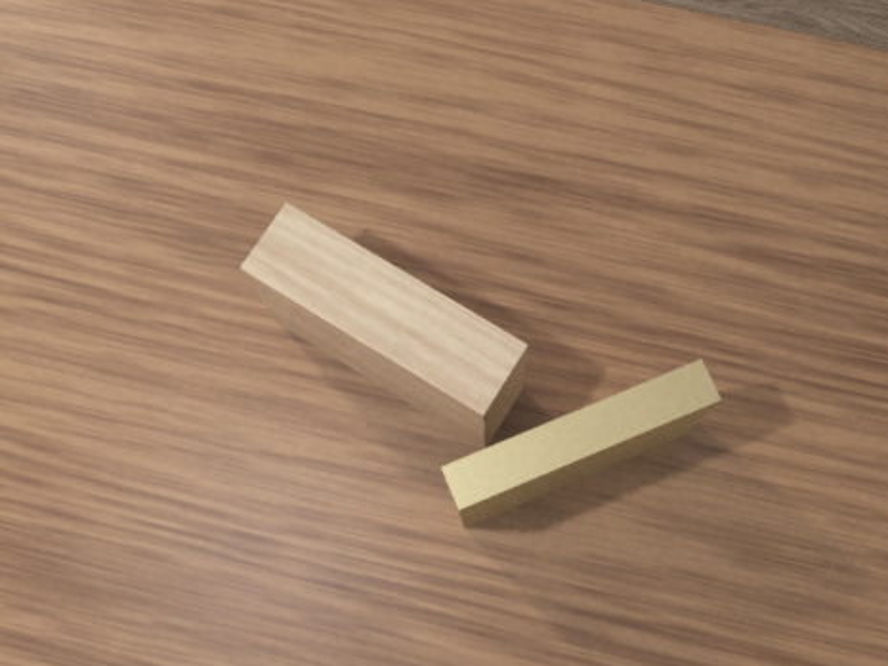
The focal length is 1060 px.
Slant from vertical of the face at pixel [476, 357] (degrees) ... 90°
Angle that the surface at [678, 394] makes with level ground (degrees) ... 0°
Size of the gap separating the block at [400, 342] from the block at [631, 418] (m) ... 0.015m
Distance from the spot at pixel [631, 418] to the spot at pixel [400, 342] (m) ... 0.125m
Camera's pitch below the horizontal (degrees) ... 74°
